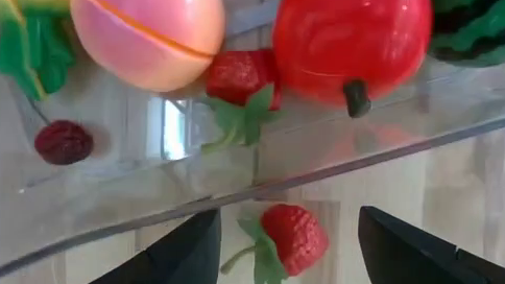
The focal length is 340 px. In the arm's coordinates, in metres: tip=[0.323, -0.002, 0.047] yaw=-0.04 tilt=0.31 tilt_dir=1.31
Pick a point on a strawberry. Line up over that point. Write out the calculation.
Strawberry: at (290, 240)
Where the gripper would land: (280, 194)
Offset right in the picture: about 0.003 m
Offset up in the picture: about -0.016 m
Picture right, in the arm's axes = (cos(yaw), sin(yaw)) = (cos(-0.04), sin(-0.04)) = (0.999, -0.040)
Picture up, in the arm's axes = (-sin(yaw), cos(yaw)) = (0.040, 0.999)
Move = offset right * picture right + offset up * picture up = 0.003 * (0.999, -0.040) + (-0.016) * (0.040, 0.999) = (0.002, -0.016) m
Target = tip + move = (0.323, -0.002) + (0.002, -0.016) = (0.325, -0.018) m
Length of the move = sqrt(0.002^2 + (-0.016)^2) = 0.016 m
Lined up to begin with (within 0.02 m)? 0.016 < 0.02, so yes
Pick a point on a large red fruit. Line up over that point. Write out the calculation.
Large red fruit: at (353, 30)
Where the gripper would land: (280, 194)
Offset right in the picture: about 0.018 m
Offset up in the picture: about 0.061 m
Picture right, in the arm's axes = (cos(yaw), sin(yaw)) = (cos(-0.04), sin(-0.04)) = (0.999, -0.040)
Picture up, in the arm's axes = (-sin(yaw), cos(yaw)) = (0.040, 0.999)
Move = offset right * picture right + offset up * picture up = 0.018 * (0.999, -0.040) + 0.061 * (0.040, 0.999) = (0.020, 0.060) m
Target = tip + move = (0.323, -0.002) + (0.020, 0.060) = (0.343, 0.058) m
Length of the move = sqrt(0.020^2 + 0.060^2) = 0.063 m
Lined up to begin with (within 0.02 m)? 0.063 >= 0.02, so no
